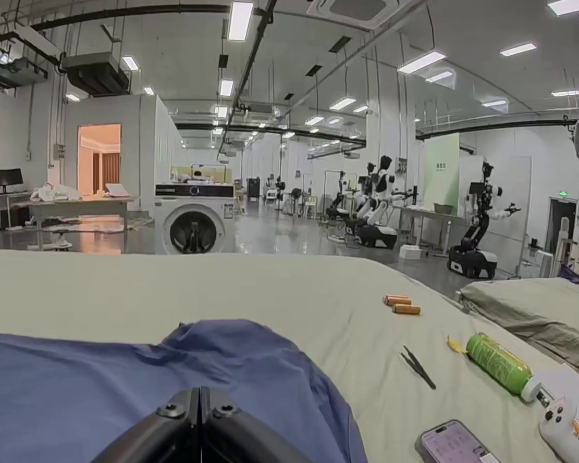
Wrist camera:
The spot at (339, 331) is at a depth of 22.1 inches.
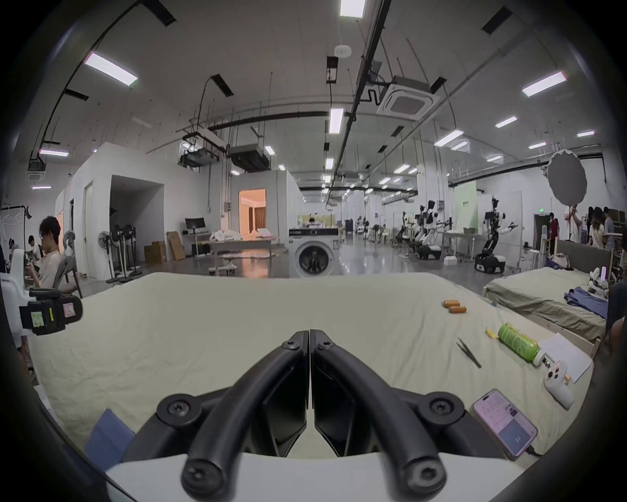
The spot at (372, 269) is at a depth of 144.4 inches.
